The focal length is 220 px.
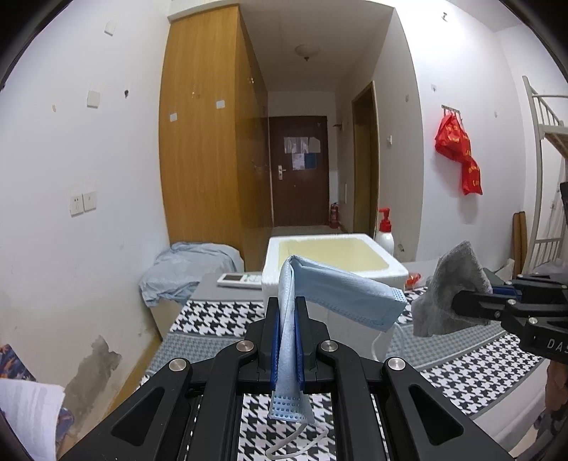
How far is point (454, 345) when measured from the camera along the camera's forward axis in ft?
0.91

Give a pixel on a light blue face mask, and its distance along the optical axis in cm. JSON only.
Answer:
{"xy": [341, 294], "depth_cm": 13.3}

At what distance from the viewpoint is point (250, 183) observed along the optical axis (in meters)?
1.88

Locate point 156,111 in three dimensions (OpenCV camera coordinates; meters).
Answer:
(-0.929, -0.976, 1.147)

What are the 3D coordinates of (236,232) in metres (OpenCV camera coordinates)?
(-0.341, -0.102, 1.497)

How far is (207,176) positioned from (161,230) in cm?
51.8

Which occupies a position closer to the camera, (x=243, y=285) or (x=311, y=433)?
(x=311, y=433)

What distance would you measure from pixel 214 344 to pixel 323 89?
13.718ft

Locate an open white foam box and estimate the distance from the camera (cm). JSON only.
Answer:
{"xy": [334, 259], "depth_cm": 38.9}

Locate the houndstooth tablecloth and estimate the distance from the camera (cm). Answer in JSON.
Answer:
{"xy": [227, 316], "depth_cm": 43.5}

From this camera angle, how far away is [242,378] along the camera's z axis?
6.8 centimetres

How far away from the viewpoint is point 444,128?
1.03m

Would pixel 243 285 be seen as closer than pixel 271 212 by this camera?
Yes

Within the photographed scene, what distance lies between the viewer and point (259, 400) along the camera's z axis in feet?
0.80

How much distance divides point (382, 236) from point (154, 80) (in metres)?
1.74

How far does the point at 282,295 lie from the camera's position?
0.360 ft

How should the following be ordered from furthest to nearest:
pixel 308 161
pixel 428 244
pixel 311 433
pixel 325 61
pixel 308 161
pixel 325 61
pixel 428 244
pixel 311 433

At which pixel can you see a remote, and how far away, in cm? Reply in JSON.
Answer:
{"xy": [240, 280], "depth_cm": 55.8}

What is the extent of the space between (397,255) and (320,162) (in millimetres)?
2540

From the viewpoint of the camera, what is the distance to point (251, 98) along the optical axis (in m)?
1.81

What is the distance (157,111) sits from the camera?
3.783 feet
